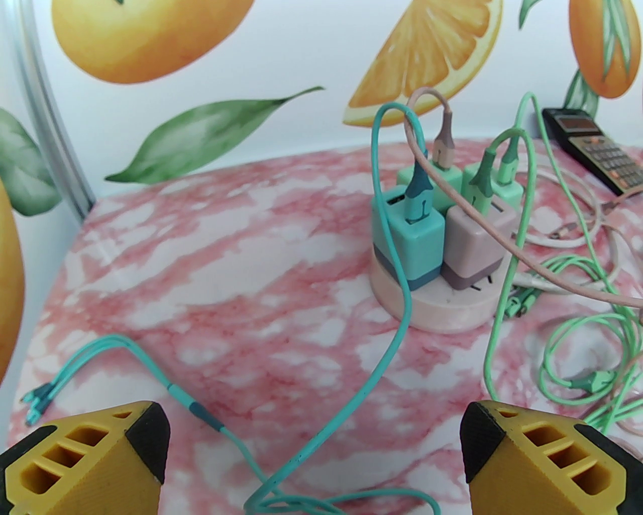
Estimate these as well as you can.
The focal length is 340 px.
which is further from the gripper's fingertips, the teal plug @ (409, 241) or the round pale socket @ (432, 307)? give the object's name. round pale socket
Is the mauve plug @ (474, 241) left of the robot's gripper in this frame? Reply YES or NO. NO
Will moving the gripper forward by 0.05 metres undershoot the mauve plug @ (474, 241) at the fingertips? Reply YES or NO. YES
